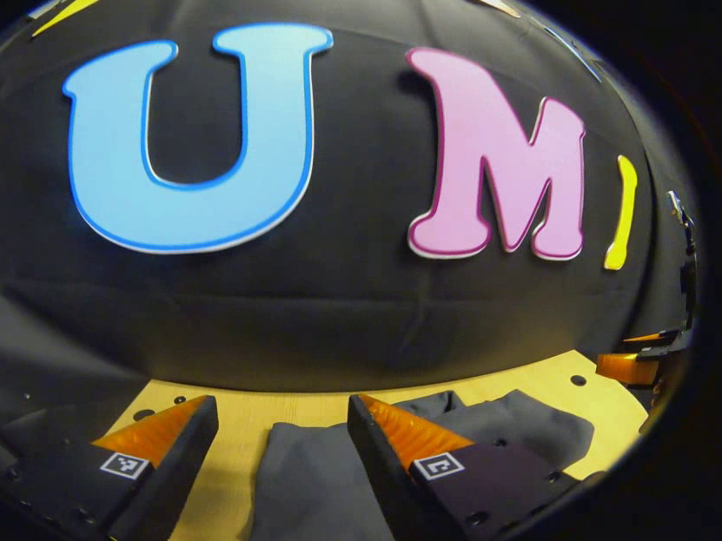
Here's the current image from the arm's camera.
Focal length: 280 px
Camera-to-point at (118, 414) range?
Close to 28.7 cm.
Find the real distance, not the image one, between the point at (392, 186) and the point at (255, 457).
The distance is about 44.0 cm.
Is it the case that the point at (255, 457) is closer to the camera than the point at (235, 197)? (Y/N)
N
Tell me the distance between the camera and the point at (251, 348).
Somewhere near 35.0 cm.
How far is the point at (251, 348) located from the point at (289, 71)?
My estimate is 39.8 cm.
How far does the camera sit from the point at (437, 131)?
Somewhere near 27.3 cm.
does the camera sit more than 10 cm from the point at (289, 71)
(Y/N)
Y
